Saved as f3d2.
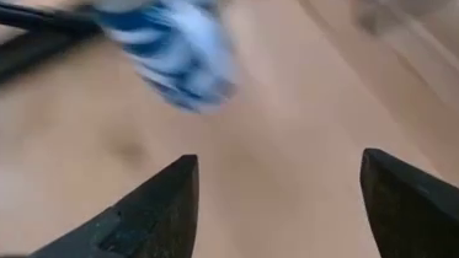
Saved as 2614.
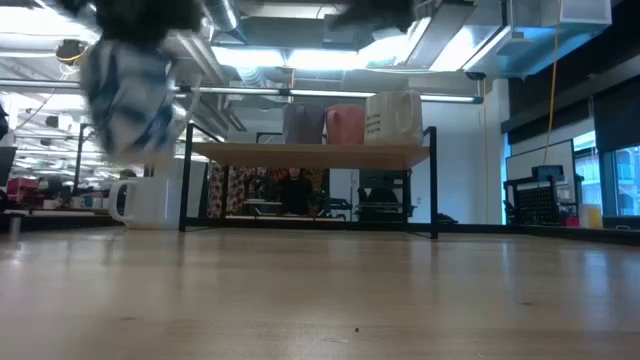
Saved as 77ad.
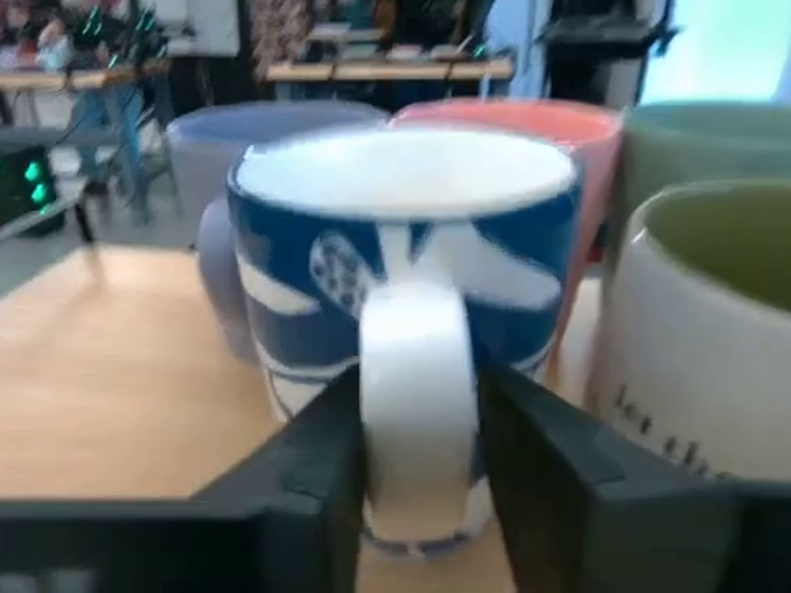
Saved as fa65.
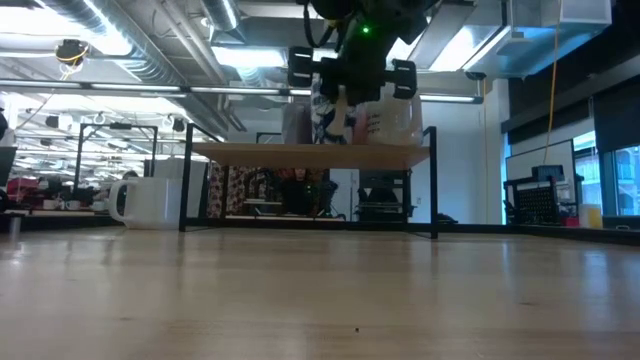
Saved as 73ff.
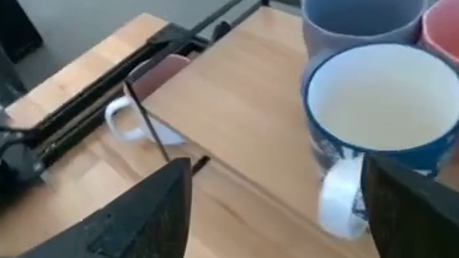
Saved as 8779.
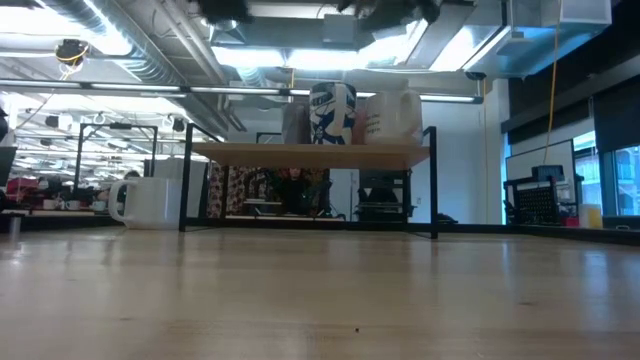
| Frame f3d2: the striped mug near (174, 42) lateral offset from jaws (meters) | left 0.056 |
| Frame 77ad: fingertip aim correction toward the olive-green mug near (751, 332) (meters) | right 0.058; up 0.016 |
